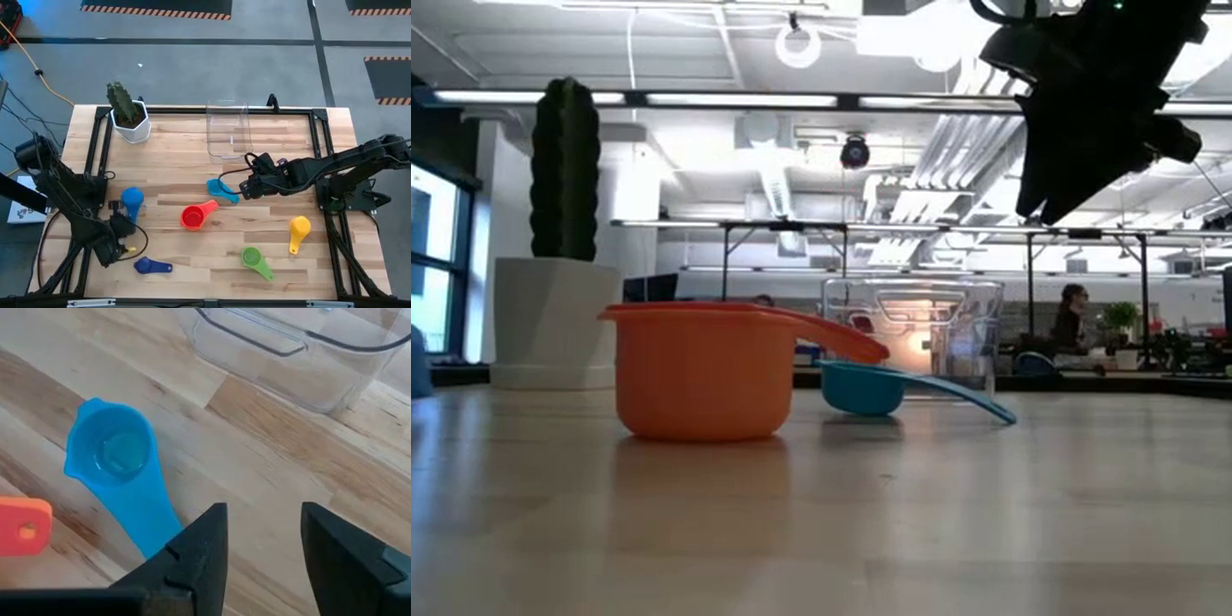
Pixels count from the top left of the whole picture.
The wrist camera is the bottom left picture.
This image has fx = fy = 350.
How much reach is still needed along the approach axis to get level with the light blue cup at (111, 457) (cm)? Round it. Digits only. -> 15
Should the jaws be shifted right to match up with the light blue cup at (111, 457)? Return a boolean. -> false
